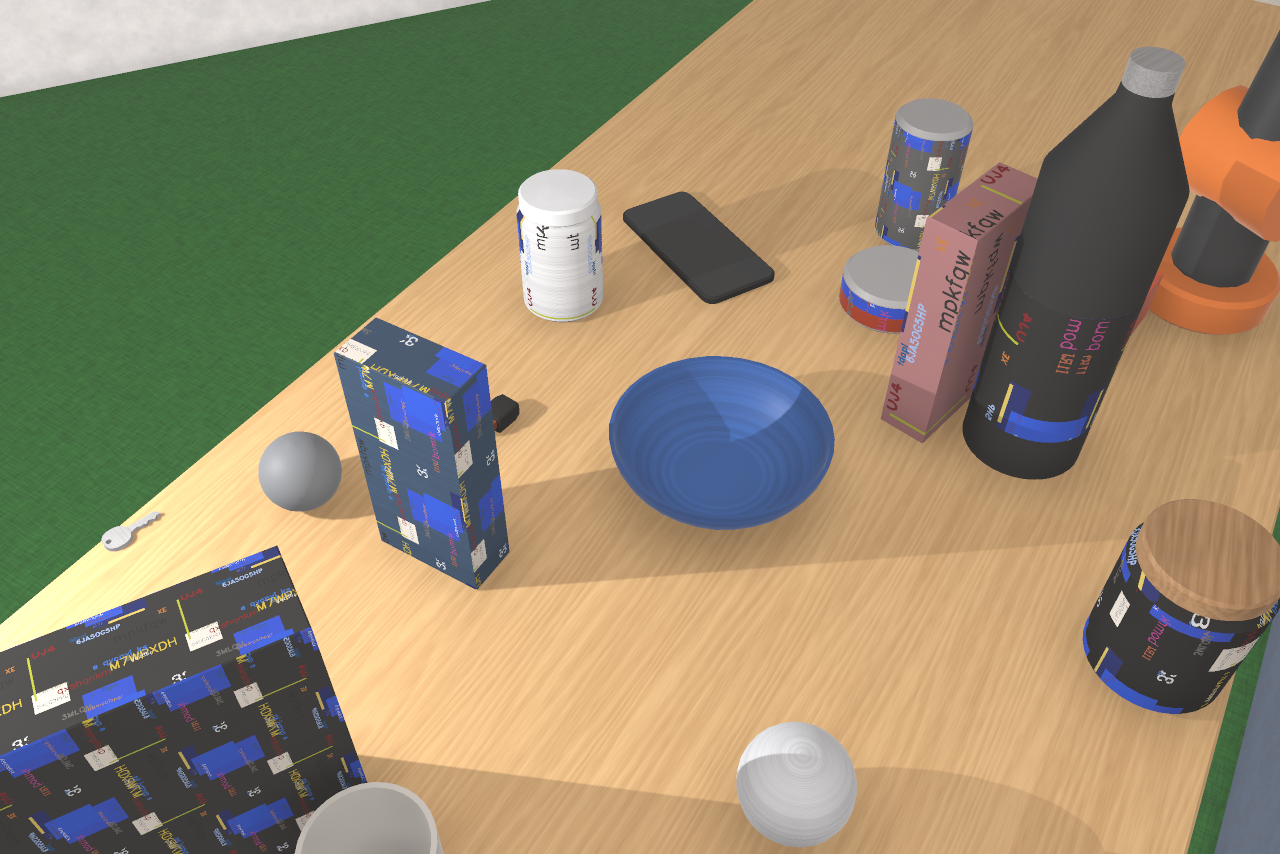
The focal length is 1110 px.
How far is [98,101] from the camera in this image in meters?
2.729

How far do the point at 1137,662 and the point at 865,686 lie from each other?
161 millimetres

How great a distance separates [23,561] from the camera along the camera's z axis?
1747mm

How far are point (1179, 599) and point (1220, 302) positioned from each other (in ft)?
1.303

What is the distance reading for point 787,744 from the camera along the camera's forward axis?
1.976ft

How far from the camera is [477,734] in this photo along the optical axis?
2.222 feet

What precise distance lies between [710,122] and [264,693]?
84.1 centimetres

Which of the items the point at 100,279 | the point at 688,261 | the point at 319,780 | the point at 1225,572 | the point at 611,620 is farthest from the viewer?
the point at 100,279

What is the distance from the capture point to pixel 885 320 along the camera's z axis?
92.6 centimetres

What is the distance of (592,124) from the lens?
105.08 inches

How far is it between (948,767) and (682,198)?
598mm

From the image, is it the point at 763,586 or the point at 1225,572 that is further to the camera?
the point at 763,586

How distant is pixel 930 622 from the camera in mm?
736

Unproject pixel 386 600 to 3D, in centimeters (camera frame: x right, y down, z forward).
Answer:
(-17.0, 11.6, 74.6)

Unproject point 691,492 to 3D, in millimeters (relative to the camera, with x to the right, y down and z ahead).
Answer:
(37, 48, 809)

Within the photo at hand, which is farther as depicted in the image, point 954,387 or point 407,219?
point 407,219

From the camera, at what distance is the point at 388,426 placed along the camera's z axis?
0.674m
